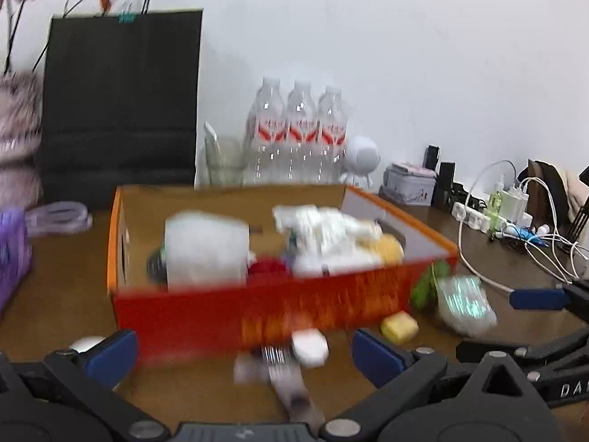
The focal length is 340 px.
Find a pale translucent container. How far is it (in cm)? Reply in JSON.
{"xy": [207, 253], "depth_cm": 25.8}
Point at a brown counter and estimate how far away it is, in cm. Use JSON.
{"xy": [67, 307], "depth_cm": 28.9}
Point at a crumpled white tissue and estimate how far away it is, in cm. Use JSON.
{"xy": [315, 221], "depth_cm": 32.9}
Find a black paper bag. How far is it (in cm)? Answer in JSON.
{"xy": [121, 100], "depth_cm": 46.1}
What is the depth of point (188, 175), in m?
0.54
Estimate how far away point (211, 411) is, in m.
0.21
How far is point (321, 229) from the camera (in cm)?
32.4
